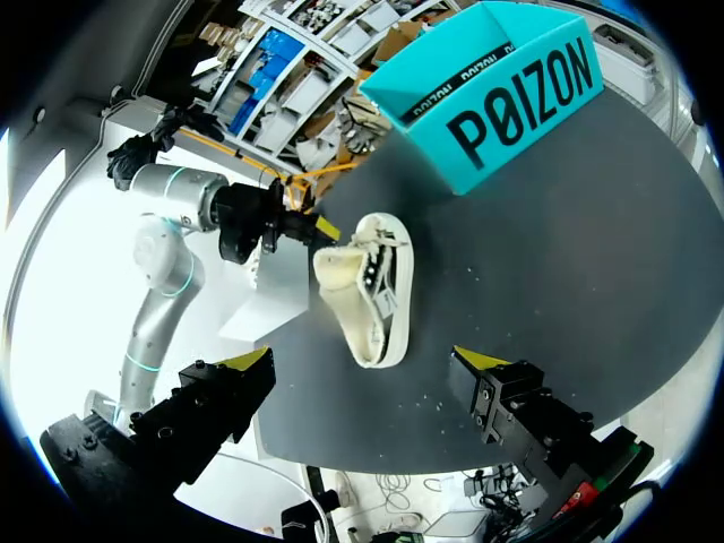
**Given the surface at [210, 162] and the surface at [294, 218], return the one closer to the camera.**
surface at [294, 218]

**How far off is the surface at [336, 78] from whoever took this picture in centimetres? Leave out the unit.**
160.8

**Is the surface at [406, 391] or is the surface at [542, 189] the farther one from the camera?**
surface at [406, 391]

**Looking at this photo, what's the depth of the surface at [536, 131] in centimetres? Leave out the unit.**
24.6

**Compute the depth of the surface at [291, 171] in camera coordinates. Use centimetres. Leave out the unit.**
239.6

